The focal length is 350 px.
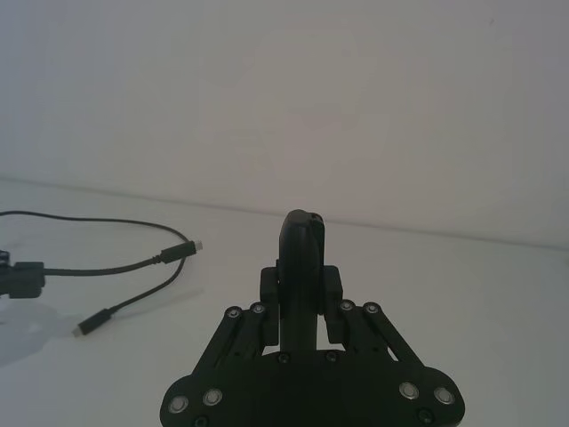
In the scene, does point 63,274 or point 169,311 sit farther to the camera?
point 63,274

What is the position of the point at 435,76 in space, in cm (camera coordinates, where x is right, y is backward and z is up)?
(18.9, -43.9, 17.3)

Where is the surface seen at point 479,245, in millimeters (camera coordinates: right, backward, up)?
(249, -447, -42)

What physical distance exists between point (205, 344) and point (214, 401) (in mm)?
226

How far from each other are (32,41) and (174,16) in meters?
0.251

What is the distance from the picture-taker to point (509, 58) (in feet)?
1.342

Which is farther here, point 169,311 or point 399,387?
point 169,311

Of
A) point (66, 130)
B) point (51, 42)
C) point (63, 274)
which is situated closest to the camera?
point (63, 274)

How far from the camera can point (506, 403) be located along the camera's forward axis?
25.2cm

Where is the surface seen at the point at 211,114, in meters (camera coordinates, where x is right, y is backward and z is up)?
(-0.115, -0.532, 0.151)

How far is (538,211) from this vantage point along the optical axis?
482 millimetres

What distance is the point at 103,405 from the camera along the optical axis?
0.259 metres

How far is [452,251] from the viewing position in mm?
433

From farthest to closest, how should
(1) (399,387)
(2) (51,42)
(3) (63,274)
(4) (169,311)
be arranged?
(2) (51,42) > (3) (63,274) > (4) (169,311) > (1) (399,387)

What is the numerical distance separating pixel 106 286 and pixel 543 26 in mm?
571

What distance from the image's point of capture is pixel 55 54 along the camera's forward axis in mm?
541

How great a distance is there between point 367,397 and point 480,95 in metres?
0.451

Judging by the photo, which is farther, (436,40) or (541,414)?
(436,40)

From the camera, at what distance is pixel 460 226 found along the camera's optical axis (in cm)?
52.0

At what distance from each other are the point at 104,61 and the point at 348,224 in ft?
1.488

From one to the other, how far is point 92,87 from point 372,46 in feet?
1.426

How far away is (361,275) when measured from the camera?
1.286 feet

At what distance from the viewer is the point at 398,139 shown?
48.7 centimetres
